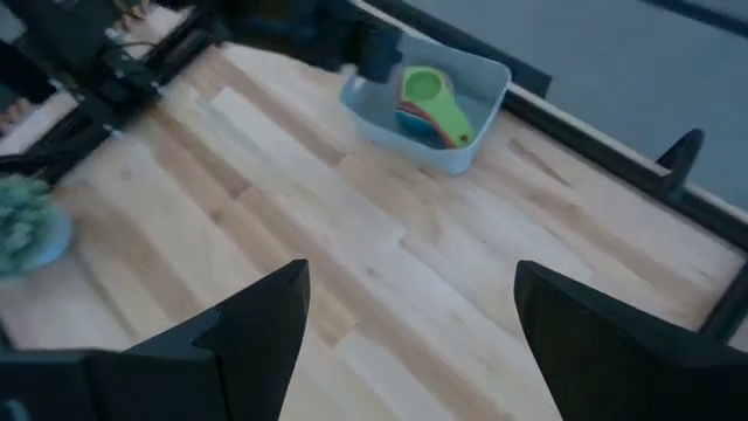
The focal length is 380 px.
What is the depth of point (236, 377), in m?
0.06
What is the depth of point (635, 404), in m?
0.06
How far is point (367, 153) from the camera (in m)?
0.56
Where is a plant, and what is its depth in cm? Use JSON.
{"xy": [25, 192], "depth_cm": 52.1}
